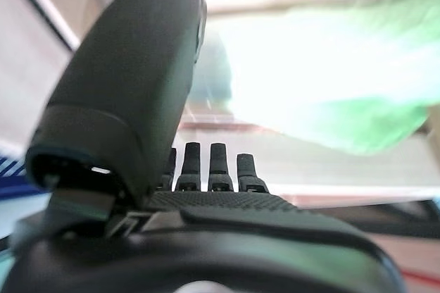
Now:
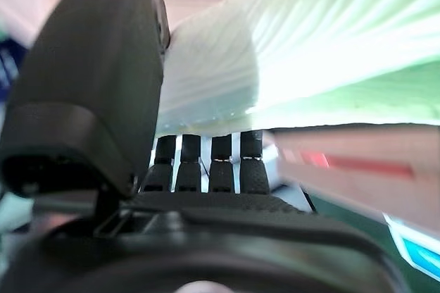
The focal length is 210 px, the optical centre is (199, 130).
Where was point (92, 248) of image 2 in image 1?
on the gripper
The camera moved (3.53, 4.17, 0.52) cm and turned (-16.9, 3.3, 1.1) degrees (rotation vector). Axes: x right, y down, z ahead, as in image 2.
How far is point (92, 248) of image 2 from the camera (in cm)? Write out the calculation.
Match in image 1: it moves with the camera, so can't triangulate
Depth by eye ~ 4.6 cm
